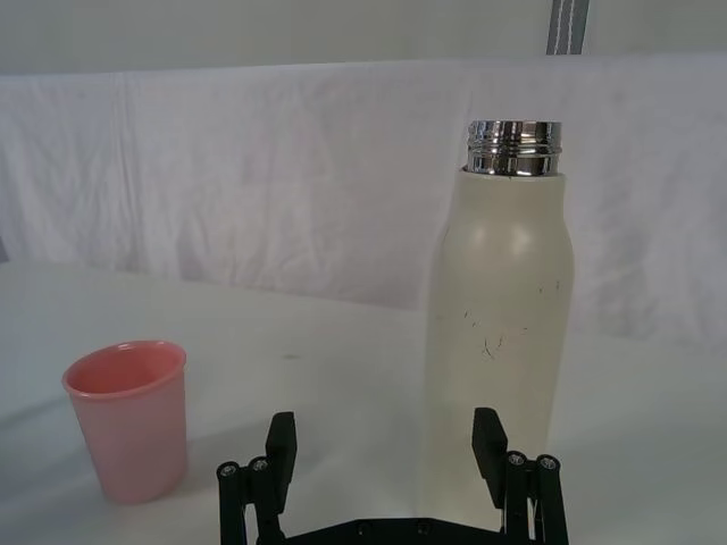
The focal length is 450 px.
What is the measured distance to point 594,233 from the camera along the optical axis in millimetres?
539

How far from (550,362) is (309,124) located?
0.500 m

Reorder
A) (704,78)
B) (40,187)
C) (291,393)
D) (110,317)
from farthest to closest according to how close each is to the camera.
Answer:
(40,187) → (110,317) → (704,78) → (291,393)

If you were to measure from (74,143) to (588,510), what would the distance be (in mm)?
868

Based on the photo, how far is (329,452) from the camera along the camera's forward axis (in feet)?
1.060

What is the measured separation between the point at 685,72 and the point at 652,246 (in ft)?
0.625

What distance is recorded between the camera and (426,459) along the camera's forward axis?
0.803ft

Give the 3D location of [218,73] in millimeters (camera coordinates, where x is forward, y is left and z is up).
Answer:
(641, 216, 298)

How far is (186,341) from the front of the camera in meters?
0.492

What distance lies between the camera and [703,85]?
47.1 cm

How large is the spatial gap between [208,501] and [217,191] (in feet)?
1.655

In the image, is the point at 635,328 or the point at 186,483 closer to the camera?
the point at 186,483

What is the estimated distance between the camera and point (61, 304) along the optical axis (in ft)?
1.939

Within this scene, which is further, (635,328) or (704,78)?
(635,328)

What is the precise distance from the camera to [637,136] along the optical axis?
499 mm

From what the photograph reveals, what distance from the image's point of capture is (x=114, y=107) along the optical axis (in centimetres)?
69.9

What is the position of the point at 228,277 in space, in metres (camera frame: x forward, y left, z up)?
(0.721, 0.225, 0.003)

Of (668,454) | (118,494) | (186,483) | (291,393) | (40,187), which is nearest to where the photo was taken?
(118,494)

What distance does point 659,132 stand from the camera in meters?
0.492

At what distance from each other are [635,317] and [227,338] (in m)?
0.492

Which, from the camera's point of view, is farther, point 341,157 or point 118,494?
point 341,157

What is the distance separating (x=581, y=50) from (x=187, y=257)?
694mm

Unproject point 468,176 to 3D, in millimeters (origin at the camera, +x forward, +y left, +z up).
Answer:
(201, -45, 46)
